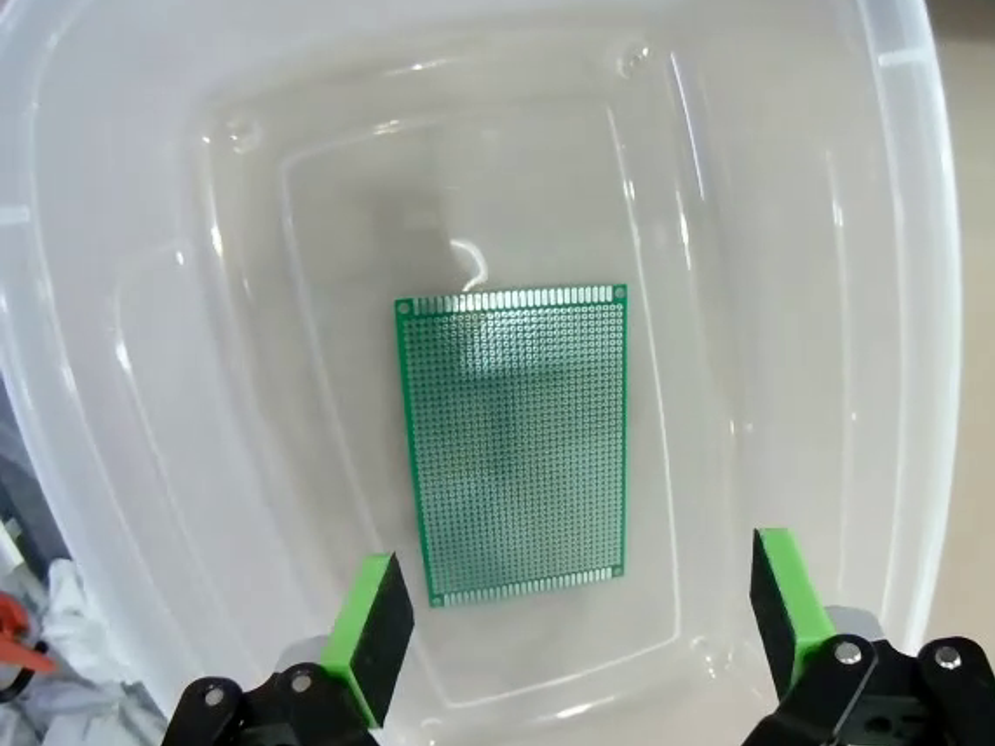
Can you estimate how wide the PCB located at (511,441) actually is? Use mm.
approx. 83 millimeters
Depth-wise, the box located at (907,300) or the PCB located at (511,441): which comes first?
the box
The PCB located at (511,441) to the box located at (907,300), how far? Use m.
approx. 0.143 meters
